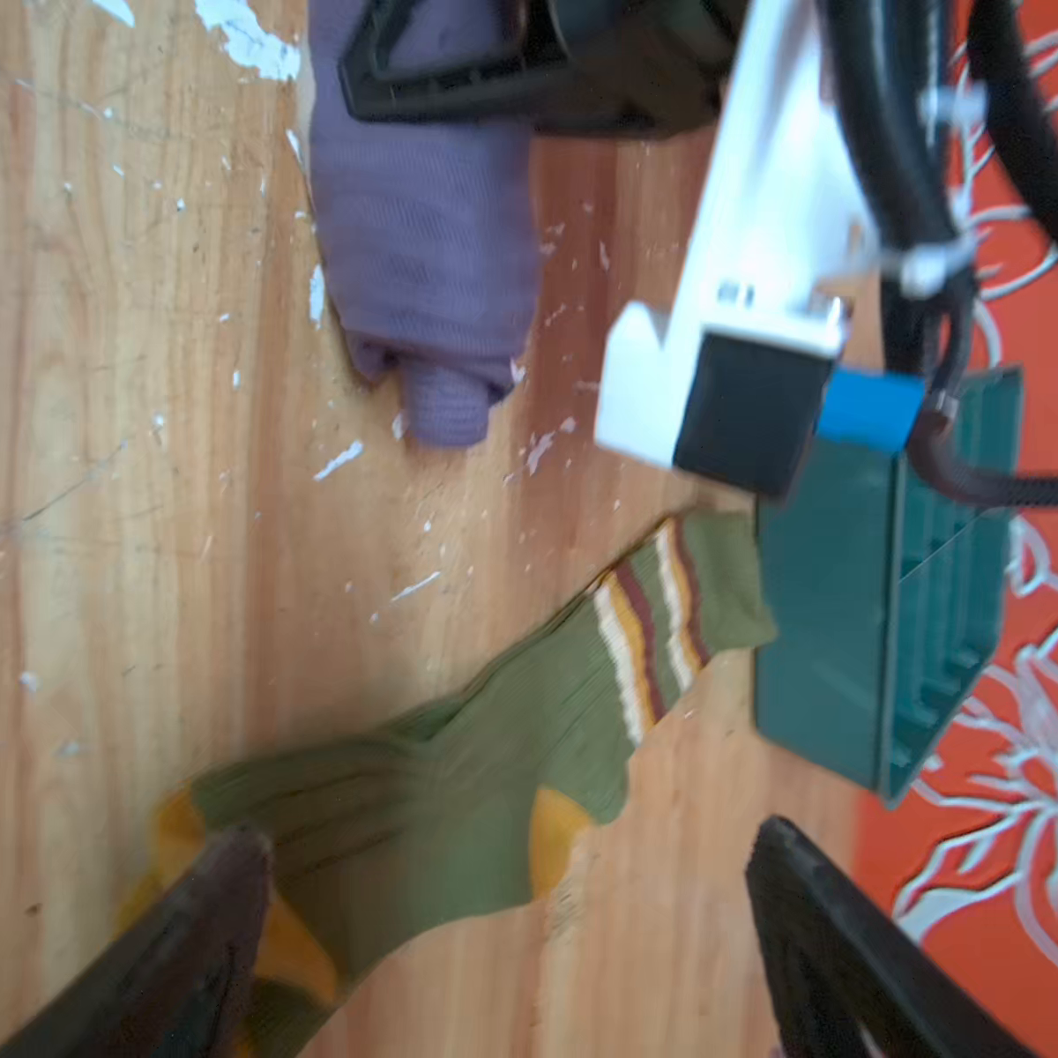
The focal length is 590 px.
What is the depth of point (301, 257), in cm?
17.4
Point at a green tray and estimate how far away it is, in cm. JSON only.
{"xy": [885, 563], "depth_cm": 31.8}
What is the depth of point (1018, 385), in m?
0.482
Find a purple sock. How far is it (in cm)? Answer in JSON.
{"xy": [420, 192], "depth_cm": 14.8}
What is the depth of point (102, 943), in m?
0.157
